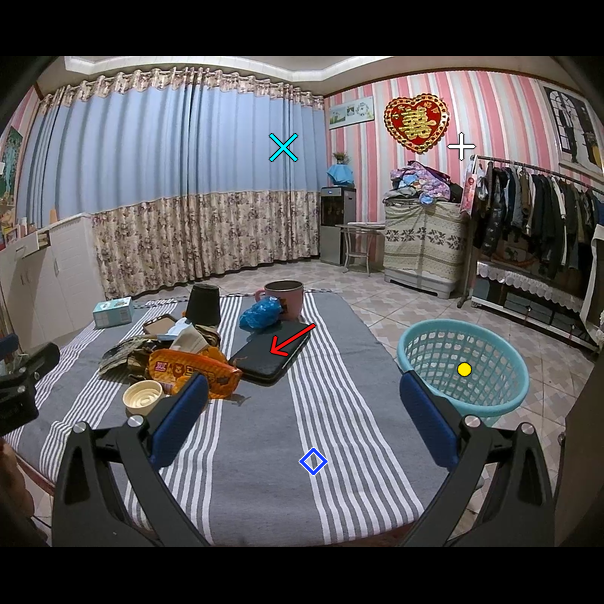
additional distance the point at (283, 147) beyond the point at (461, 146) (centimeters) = 91.4
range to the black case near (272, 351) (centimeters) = 34.4
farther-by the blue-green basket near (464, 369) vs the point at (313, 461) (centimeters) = 21.2
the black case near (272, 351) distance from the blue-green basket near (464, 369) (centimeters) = 40.0
